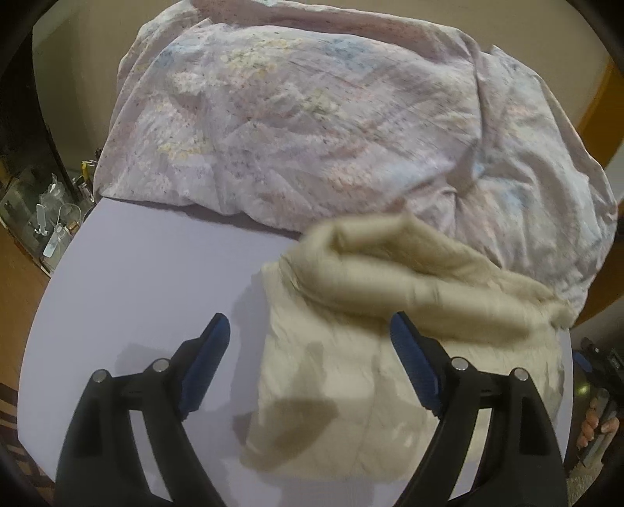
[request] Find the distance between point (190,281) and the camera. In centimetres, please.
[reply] Depth: 25.8 cm.
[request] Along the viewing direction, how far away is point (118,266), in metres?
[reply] 0.243 m from the camera.
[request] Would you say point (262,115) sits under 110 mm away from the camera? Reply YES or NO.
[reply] NO.
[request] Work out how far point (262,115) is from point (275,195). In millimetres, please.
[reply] Looks like 95 mm.
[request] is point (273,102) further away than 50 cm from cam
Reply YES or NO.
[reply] NO.
